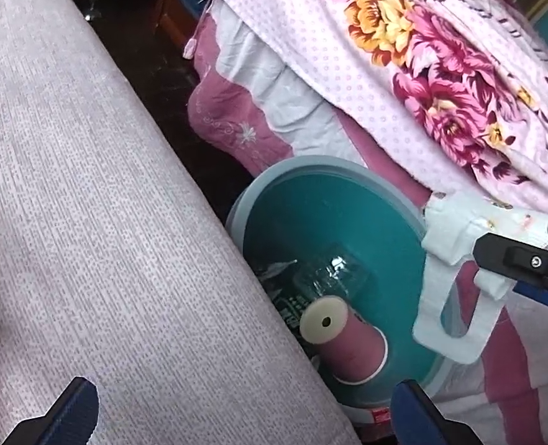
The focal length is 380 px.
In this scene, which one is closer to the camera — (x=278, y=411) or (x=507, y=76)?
(x=278, y=411)

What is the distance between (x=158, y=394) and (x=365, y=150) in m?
0.369

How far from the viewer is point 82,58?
0.738ft

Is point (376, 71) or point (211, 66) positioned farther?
point (211, 66)

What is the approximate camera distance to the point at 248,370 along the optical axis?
16.7 centimetres

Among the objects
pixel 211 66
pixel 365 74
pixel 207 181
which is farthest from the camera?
pixel 207 181

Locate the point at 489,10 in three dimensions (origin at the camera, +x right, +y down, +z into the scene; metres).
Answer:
(0.459, -0.465, 0.625)

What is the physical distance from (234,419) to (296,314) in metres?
0.245

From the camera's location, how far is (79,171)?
0.182 meters

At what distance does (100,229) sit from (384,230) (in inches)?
11.92

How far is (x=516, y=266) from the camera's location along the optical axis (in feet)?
0.517

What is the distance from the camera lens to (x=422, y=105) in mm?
361

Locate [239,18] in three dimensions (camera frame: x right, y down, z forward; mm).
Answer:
(-44, -302, 503)

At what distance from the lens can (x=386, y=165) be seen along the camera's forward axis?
16.27 inches

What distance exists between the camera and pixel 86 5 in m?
0.952

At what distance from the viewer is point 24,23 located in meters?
0.225

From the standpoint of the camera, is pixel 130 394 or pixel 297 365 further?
pixel 297 365

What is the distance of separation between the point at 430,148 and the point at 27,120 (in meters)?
0.352

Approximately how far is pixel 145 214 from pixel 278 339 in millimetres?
92

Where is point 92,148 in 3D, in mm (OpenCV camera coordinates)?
(-98, -44, 192)

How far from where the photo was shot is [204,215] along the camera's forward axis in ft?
0.655

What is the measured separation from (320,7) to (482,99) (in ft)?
0.700

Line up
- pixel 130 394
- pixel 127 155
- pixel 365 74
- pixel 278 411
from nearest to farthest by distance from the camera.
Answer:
pixel 130 394 → pixel 278 411 → pixel 127 155 → pixel 365 74
